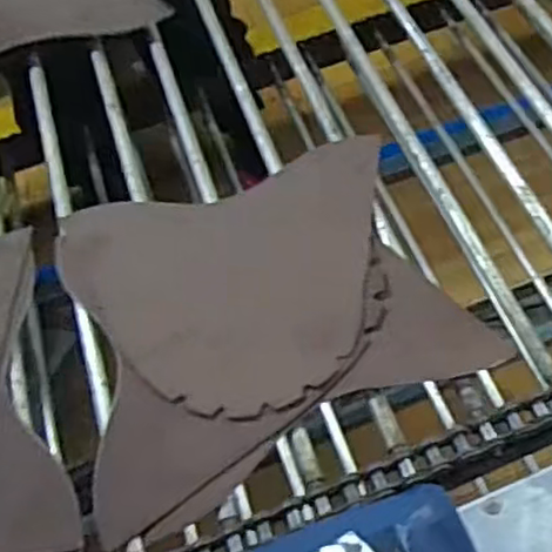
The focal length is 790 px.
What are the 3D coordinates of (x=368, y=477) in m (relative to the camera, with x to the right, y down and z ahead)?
(0.059, 0.128, 0.494)

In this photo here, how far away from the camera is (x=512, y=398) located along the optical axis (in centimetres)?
50.3

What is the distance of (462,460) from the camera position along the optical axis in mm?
488

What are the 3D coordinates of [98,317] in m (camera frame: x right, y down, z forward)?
(-0.128, 0.032, 0.625)

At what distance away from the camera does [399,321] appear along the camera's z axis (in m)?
0.552

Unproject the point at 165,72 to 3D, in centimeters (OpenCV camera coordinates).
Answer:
(-10.0, -19.3, 78.4)

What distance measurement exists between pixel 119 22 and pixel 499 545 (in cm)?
60.1

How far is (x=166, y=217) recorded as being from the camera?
2.163 feet

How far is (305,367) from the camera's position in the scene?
551 mm

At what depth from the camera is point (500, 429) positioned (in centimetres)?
49.2

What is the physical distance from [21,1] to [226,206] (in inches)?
13.36

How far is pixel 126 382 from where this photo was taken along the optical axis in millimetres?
567

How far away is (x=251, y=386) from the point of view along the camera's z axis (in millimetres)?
548

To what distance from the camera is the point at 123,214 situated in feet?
2.160

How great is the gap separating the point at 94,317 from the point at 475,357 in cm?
28.7
